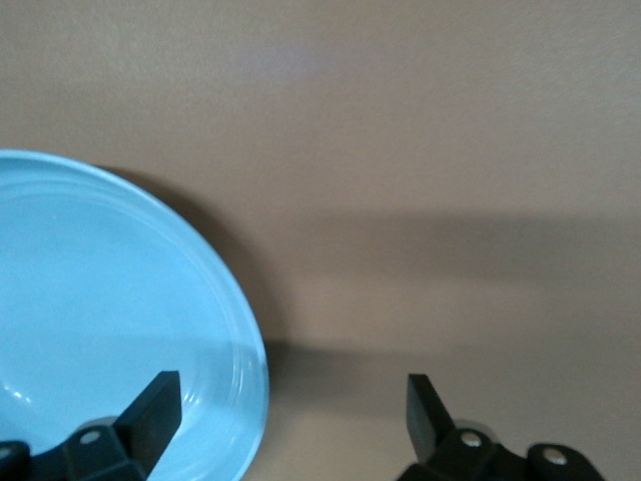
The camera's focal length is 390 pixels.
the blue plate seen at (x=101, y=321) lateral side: left
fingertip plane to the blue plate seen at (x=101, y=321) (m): 0.03
